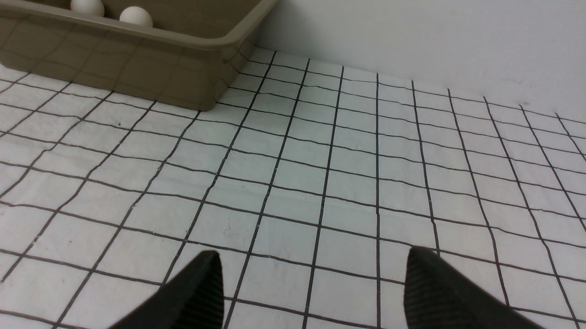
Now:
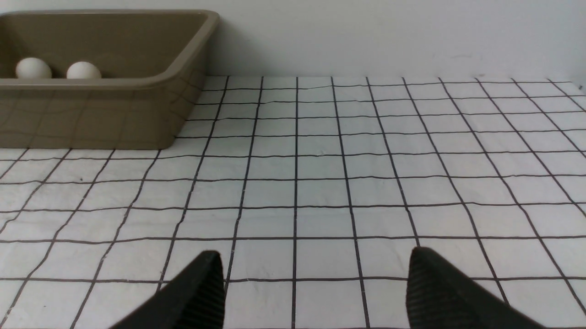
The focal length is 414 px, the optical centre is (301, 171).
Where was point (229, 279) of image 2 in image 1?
[250, 253]
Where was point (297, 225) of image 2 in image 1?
[323, 214]
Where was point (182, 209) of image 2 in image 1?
[214, 174]
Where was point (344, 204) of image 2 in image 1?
[371, 203]
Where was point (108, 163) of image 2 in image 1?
[147, 113]
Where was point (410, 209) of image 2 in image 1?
[436, 222]
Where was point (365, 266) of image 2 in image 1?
[384, 268]
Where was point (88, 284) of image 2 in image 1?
[114, 228]
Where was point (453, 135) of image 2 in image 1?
[488, 157]
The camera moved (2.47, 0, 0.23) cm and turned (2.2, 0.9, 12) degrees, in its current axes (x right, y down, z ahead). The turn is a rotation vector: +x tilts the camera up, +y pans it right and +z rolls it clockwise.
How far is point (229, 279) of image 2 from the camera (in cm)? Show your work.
Match in image 1: (250, 253)
Lens distortion: small
With the camera's turn undone = (250, 253) rotated by (-2.2, -0.9, -12) degrees = (263, 279)
Shift in x = 263 − 229 = 34 px
Pixels from centre = 263 − 301 = -38 px
Depth = (focal length × move right − pixels from centre × move ahead) / shift = (414 × 2.47 − (-38) × 0.23) / 34 = (1022.58 − (-8.74)) / 34 = 1031.32 / 34 = 30.3 cm
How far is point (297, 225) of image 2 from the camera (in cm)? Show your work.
Match in image 1: (323, 214)
Lens distortion: small
With the camera's turn undone = (323, 214) rotated by (-2.2, -0.9, -12) degrees = (327, 225)
Shift in x = 327 − 297 = 30 px
Pixels from centre = 327 − 301 = 26 px
Depth = (focal length × move right − pixels from centre × move ahead) / shift = (414 × 2.47 − 26 × 0.23) / 30 = (1022.58 − 5.98) / 30 = 1016.6 / 30 = 33.9 cm
